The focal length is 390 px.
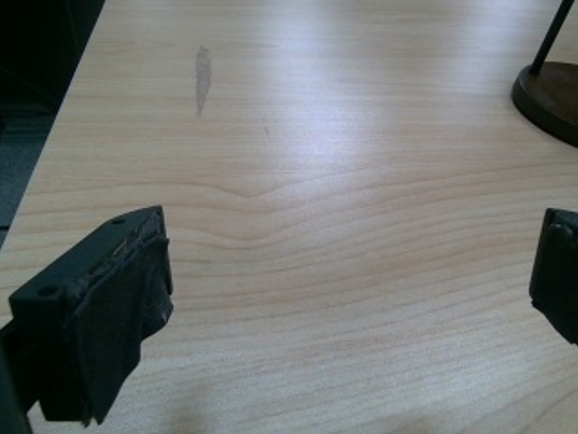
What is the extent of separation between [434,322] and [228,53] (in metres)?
0.228

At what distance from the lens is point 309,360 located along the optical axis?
0.407 ft

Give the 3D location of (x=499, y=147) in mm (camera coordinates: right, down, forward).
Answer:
(121, -40, 219)

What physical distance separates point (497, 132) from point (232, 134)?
0.157m

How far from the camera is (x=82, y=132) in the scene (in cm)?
20.1

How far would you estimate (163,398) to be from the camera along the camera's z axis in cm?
11.4

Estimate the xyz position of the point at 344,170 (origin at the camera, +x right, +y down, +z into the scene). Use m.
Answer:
(0.027, -0.023, 0.193)

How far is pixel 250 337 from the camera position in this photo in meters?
0.129

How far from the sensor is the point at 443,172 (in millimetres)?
198

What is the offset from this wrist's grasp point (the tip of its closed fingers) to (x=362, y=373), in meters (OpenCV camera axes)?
(0.007, 0.042, 0.009)

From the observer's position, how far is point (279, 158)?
196 millimetres

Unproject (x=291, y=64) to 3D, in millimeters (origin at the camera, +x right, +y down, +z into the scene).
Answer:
(2, -106, 273)

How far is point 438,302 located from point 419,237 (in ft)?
0.106

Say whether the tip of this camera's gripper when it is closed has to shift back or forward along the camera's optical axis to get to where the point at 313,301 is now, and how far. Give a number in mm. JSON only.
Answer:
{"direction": "forward", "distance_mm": 27}

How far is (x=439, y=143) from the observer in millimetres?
216

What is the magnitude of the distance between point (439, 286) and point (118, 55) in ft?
0.804

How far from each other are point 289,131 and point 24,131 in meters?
1.332

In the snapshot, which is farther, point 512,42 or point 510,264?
point 512,42

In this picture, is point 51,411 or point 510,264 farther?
point 510,264

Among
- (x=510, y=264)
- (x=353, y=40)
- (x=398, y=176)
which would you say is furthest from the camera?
(x=353, y=40)

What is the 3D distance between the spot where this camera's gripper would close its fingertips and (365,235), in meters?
0.053

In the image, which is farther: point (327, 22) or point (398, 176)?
point (327, 22)

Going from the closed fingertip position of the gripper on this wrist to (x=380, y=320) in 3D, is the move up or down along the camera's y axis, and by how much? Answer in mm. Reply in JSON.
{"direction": "down", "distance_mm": 29}

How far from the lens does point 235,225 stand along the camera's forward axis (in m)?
0.163

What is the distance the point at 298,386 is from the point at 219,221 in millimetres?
74

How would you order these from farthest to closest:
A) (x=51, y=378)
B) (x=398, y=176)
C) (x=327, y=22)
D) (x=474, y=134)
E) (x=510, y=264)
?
(x=327, y=22)
(x=474, y=134)
(x=398, y=176)
(x=510, y=264)
(x=51, y=378)

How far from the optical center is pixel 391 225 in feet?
0.554
